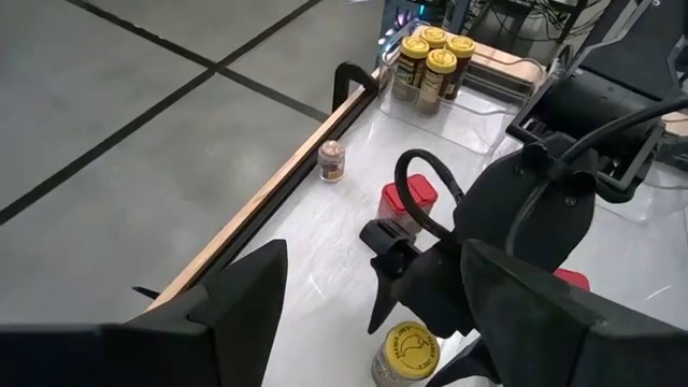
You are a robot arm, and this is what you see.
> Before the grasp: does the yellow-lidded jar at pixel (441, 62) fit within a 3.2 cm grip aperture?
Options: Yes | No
No
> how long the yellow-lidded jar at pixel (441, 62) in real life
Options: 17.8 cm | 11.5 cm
11.5 cm
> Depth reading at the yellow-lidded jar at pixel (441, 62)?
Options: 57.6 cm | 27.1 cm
57.6 cm
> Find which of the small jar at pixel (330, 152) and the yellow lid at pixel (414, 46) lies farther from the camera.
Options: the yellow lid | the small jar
the yellow lid
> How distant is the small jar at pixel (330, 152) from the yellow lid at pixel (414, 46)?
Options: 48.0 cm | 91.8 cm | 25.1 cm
25.1 cm
